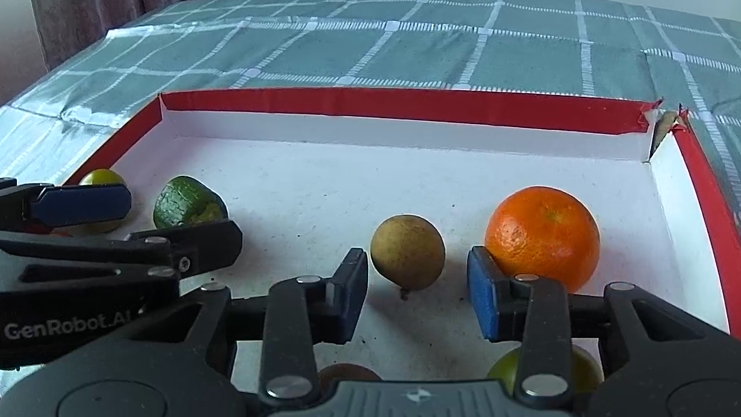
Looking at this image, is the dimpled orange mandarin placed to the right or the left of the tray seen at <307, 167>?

right

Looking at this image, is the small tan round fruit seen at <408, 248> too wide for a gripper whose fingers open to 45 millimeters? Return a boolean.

false

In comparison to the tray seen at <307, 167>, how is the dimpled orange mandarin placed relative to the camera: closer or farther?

closer

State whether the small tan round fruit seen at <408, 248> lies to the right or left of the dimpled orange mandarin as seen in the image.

left

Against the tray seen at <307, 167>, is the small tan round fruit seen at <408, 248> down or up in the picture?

down

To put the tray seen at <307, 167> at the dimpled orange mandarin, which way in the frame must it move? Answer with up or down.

down

